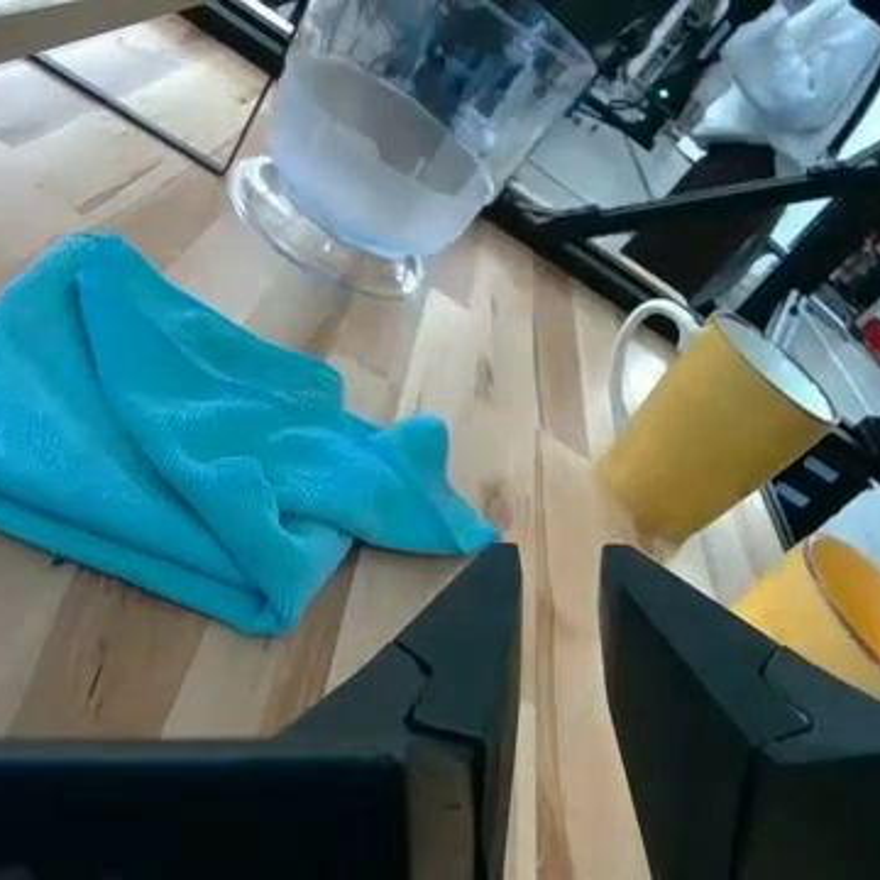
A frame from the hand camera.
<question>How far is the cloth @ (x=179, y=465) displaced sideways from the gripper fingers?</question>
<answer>left: 0.119m</answer>
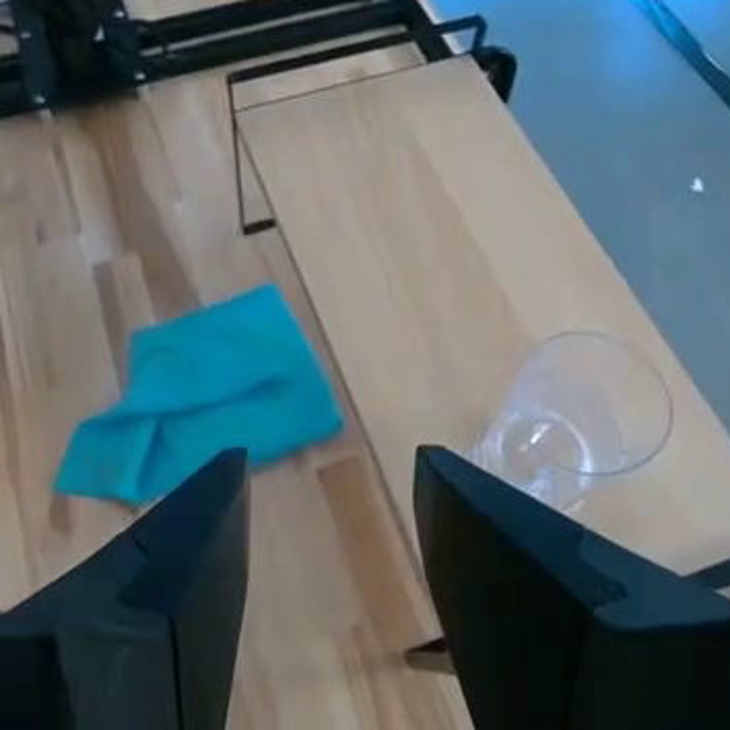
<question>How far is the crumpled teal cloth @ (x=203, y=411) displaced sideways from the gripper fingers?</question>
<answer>left: 0.071m</answer>
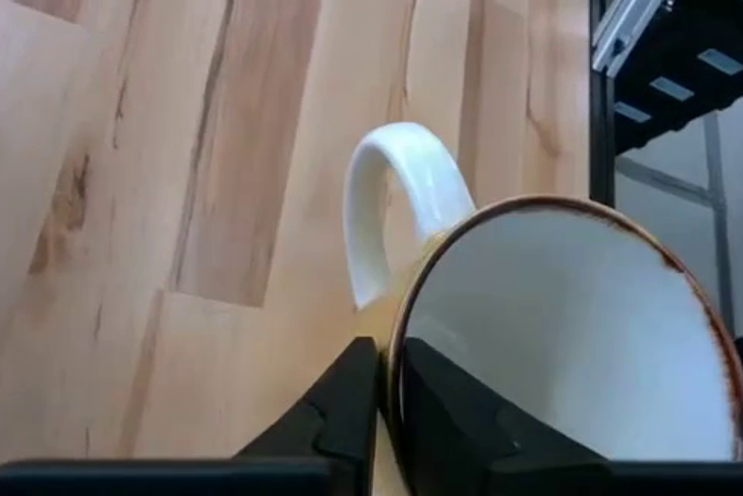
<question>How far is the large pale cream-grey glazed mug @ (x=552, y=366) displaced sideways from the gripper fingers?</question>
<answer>right: 0.044m</answer>
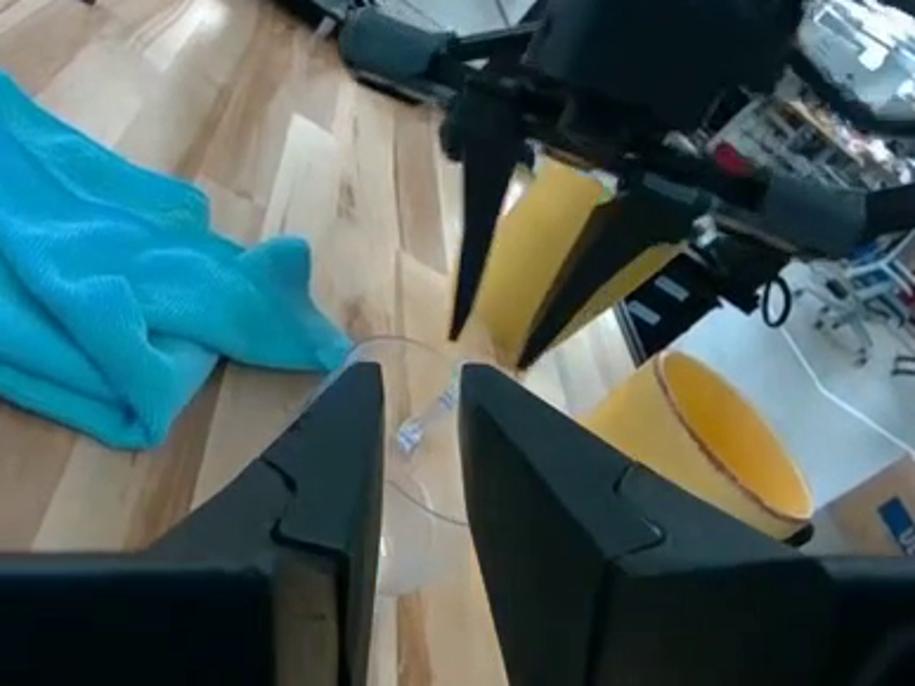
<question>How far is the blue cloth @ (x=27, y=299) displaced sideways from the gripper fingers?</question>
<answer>left: 0.127m</answer>
